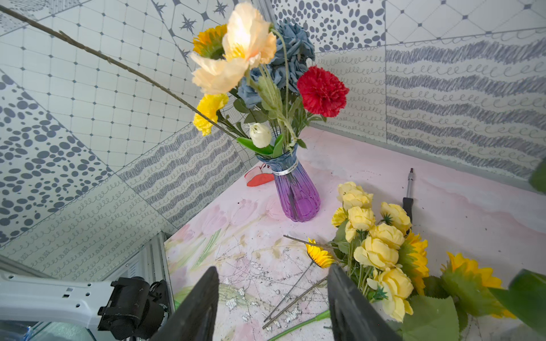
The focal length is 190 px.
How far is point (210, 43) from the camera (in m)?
0.363
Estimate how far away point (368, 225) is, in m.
0.323
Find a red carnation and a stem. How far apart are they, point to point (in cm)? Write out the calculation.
Red carnation: at (323, 90), depth ≈ 25.4 cm
Stem: at (313, 320), depth ≈ 35.2 cm
Difference across the image ≈ 35.9 cm
Depth difference = 35.2 - 25.4 = 9.8 cm
Straight-line distance = sqrt(difference across the image^2 + depth difference^2) = sqrt(35.9^2 + 9.8^2) = 37.2 cm
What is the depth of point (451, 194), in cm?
41.6
